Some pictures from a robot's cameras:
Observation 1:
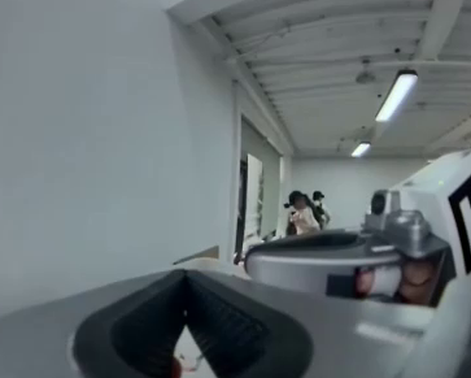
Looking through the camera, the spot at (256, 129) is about 317.6 cm away.
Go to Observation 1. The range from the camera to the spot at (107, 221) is 73.3 cm.
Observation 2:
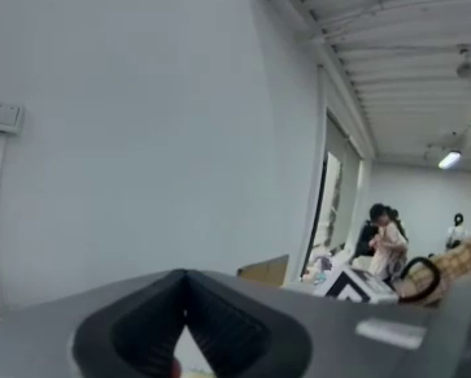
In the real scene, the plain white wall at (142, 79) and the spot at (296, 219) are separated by 148.3 cm, point to point.
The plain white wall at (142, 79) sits 54.0 cm from the camera.
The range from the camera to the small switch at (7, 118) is 25.1 cm.
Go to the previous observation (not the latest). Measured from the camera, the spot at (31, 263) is 42.4 cm away.
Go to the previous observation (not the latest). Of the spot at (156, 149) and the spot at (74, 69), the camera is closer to the spot at (74, 69).
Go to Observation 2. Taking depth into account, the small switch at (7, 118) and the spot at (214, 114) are 74.3 cm apart.
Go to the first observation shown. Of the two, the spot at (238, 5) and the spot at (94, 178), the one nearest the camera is the spot at (94, 178).
